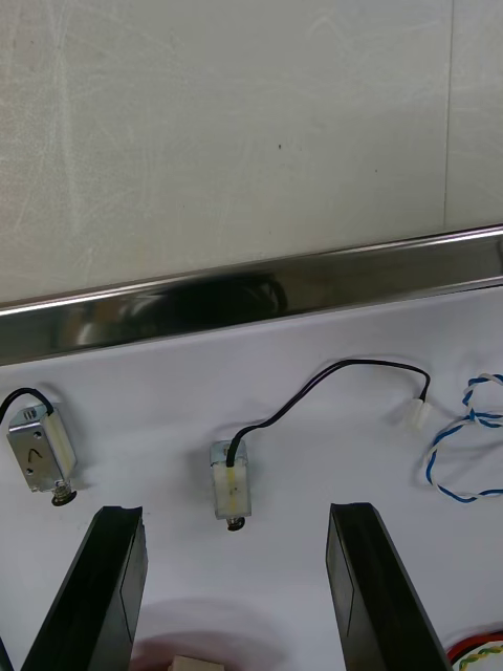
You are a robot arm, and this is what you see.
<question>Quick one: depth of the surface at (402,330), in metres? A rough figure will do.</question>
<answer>0.12 metres</answer>
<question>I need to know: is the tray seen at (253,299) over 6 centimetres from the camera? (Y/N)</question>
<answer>Y</answer>
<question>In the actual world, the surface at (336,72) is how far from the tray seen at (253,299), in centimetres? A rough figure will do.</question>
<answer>6 centimetres</answer>
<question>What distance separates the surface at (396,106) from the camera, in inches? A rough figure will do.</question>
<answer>4 inches</answer>
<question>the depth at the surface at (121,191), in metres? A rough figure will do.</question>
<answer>0.10 metres</answer>
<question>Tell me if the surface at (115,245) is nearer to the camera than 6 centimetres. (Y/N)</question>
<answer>N</answer>
